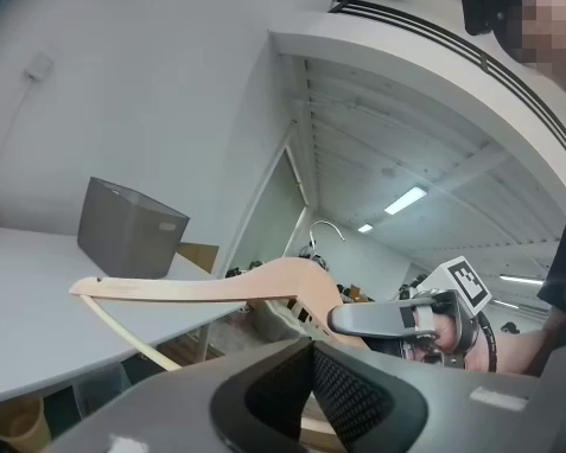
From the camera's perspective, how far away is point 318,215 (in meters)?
5.270

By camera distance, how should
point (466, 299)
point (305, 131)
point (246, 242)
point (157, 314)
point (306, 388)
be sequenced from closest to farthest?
point (306, 388) < point (466, 299) < point (157, 314) < point (305, 131) < point (246, 242)

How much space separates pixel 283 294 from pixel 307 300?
0.025m

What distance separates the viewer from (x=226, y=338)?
190.3cm

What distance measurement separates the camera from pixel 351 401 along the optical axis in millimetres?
54

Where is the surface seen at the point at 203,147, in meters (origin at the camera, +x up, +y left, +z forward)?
(0.546, 0.549, 1.186)

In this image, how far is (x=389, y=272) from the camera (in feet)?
14.080

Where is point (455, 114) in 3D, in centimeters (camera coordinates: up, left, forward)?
(106.8, -142.8, 103.8)

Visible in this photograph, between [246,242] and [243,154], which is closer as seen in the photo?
[243,154]

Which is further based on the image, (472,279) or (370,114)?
(370,114)

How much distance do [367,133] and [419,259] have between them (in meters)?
4.321

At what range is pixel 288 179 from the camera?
11.881 ft

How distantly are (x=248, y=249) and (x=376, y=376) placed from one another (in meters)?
3.190

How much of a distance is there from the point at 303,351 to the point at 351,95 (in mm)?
2224

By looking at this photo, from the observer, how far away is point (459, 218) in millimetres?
2198

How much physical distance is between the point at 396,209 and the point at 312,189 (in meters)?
2.206

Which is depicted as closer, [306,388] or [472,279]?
[306,388]

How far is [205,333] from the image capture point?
70.1cm

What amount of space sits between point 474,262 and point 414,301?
17.238ft

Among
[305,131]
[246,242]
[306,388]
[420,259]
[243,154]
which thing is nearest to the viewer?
[306,388]

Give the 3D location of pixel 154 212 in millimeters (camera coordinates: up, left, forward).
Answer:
(46, 357, 463)

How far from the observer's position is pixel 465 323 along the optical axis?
0.095 m

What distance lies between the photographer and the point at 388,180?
8.662 ft
